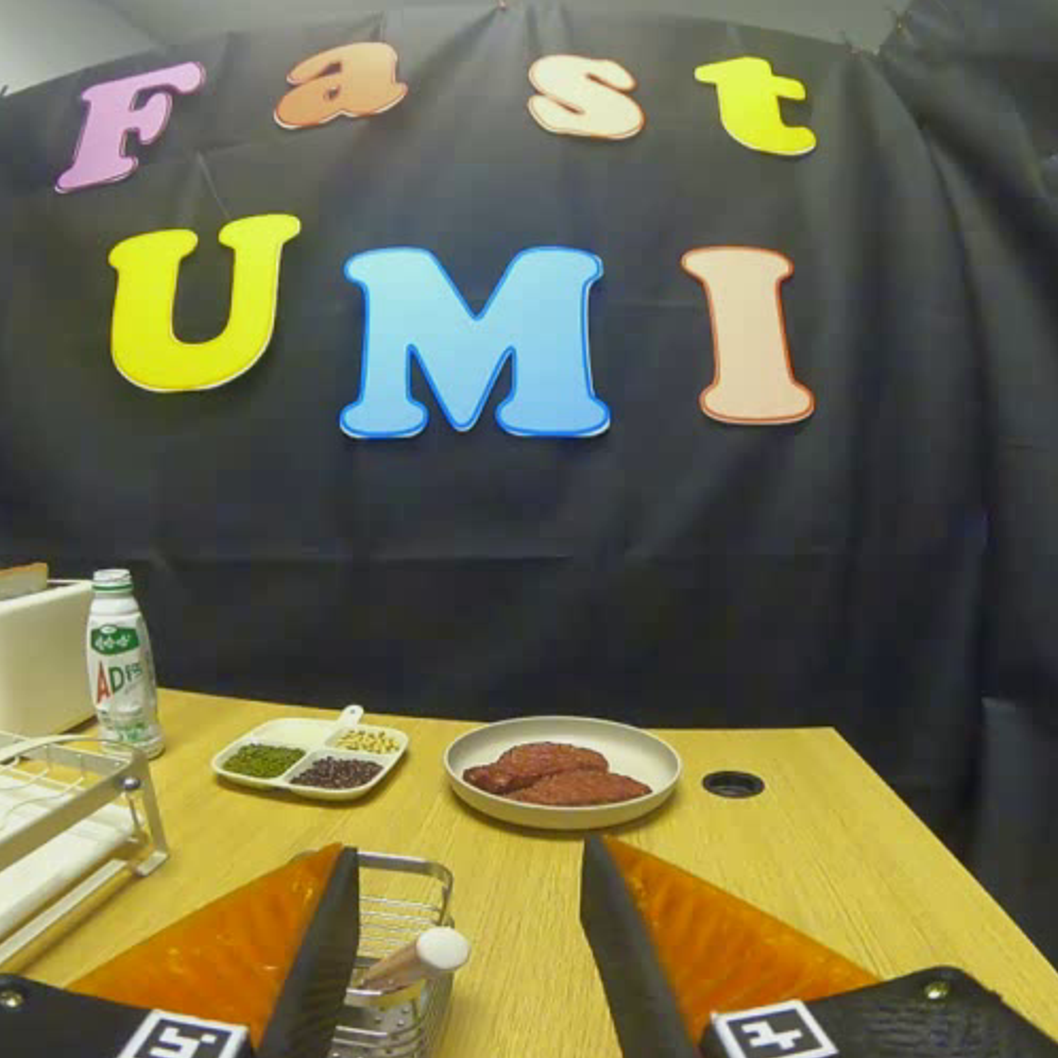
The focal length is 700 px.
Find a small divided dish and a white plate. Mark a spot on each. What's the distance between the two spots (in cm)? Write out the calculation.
Small divided dish: at (289, 731), depth ≈ 65.1 cm
White plate: at (619, 742), depth ≈ 61.6 cm
Offset across the image ≈ 31.4 cm
Depth offset = 65.1 − 61.6 = 3.5 cm
Distance = √(offset across the image² + depth offset²) = √(31.4² + 3.5²) = 31.6 cm
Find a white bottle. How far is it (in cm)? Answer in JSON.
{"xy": [120, 642], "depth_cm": 55.9}
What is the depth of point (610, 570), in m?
0.869
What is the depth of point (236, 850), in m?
0.433
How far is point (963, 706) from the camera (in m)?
0.744
